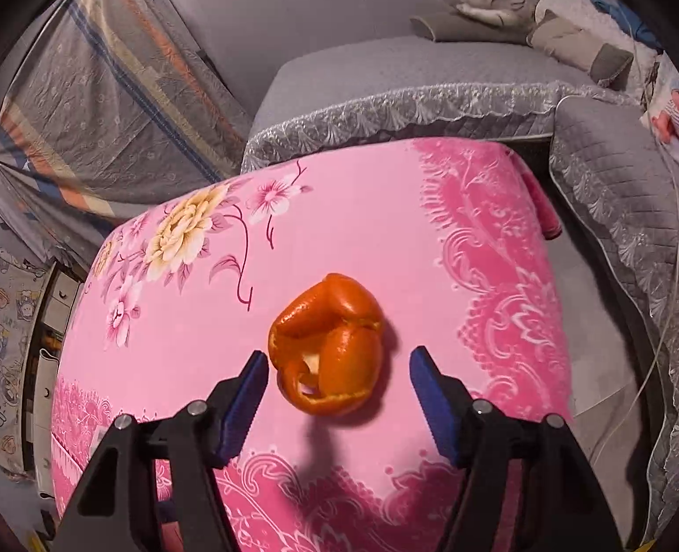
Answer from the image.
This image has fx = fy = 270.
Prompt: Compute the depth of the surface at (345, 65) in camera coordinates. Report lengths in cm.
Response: Somewhere near 80.8 cm.

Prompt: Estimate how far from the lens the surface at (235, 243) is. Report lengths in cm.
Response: About 23.3 cm from the camera.

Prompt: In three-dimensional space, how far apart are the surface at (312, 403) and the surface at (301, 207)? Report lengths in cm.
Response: It comes to 16.5 cm.

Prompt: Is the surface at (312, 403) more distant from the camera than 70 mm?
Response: yes

